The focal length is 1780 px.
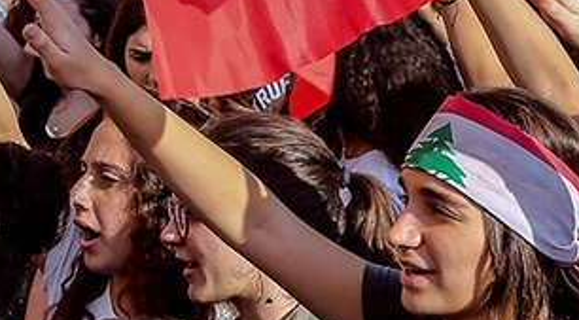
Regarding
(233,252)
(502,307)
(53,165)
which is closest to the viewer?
(502,307)

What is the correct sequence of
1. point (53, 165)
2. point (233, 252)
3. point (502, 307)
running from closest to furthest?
1. point (502, 307)
2. point (233, 252)
3. point (53, 165)

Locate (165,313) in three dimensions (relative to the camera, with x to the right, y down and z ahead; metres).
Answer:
(-0.28, 0.34, 3.97)

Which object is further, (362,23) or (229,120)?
(229,120)

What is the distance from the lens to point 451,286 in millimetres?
2941

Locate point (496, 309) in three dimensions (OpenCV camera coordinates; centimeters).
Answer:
(34, 24, 294)

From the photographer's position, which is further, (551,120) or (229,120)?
(229,120)

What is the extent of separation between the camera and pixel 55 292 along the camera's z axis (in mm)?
4353

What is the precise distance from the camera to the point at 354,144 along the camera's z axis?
15.6ft

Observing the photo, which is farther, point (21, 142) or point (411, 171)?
point (21, 142)

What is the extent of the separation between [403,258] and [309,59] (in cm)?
43

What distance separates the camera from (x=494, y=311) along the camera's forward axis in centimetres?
294

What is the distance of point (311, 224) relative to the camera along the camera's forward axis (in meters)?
3.68

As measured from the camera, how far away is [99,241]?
3983mm

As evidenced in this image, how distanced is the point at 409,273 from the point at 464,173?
0.19 meters

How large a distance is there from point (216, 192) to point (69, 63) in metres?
0.38

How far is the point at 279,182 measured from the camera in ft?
12.1

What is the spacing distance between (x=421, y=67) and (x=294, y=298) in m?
1.39

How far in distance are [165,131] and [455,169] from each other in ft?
1.76

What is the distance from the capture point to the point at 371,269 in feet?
10.6

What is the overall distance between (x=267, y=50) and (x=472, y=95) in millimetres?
370

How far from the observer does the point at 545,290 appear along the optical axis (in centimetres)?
295

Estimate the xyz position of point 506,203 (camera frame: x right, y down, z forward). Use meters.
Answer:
(0.36, 0.07, 2.96)
